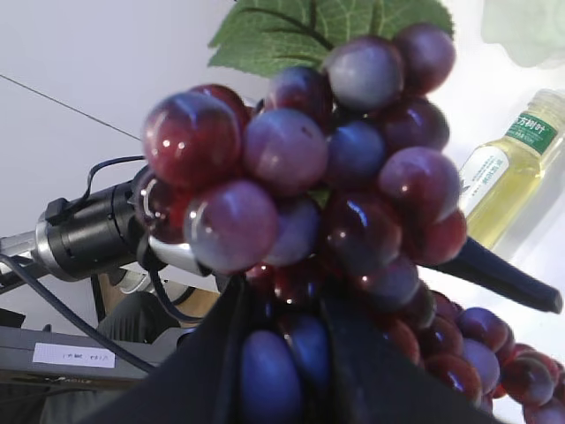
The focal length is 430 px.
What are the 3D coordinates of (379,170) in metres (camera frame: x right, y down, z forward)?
(0.022, -0.006, 0.101)

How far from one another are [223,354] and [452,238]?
5.9cm

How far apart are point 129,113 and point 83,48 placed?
6.66 inches

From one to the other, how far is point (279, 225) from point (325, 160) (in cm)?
1.8

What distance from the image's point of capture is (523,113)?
457 mm

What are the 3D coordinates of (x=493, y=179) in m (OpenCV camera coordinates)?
(0.209, -0.016, 0.437)

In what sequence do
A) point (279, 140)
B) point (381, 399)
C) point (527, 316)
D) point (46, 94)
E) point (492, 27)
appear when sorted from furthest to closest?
point (46, 94), point (492, 27), point (527, 316), point (279, 140), point (381, 399)

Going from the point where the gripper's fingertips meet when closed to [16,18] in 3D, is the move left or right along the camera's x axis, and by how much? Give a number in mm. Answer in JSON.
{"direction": "left", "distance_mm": 524}

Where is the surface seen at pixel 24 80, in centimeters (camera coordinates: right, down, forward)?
(-55.1, -24.3, 92.5)

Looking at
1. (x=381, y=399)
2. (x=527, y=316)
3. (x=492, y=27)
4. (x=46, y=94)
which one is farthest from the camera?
(x=46, y=94)

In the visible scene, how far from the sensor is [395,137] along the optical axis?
103 mm

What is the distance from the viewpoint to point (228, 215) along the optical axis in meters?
0.082

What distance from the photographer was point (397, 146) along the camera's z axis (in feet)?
0.338

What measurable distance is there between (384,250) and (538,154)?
42.6 centimetres

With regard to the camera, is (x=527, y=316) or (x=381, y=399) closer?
(x=381, y=399)

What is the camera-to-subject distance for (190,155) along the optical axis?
8.3 cm

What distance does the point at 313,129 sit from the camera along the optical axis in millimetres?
92

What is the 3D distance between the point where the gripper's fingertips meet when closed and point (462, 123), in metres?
0.516

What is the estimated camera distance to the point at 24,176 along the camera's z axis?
3.416 ft

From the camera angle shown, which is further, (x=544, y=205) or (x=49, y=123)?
(x=49, y=123)

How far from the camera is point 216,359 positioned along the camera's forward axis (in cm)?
7.7

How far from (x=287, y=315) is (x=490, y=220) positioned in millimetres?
421

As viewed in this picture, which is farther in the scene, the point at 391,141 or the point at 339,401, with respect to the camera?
the point at 391,141

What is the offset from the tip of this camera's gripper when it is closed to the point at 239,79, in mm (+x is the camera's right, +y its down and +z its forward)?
(-107, -306, 932)

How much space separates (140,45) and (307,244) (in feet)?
3.174

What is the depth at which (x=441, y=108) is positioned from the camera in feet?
1.970

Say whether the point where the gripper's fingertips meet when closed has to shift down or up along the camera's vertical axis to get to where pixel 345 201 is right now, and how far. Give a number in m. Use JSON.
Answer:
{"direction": "up", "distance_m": 0.024}
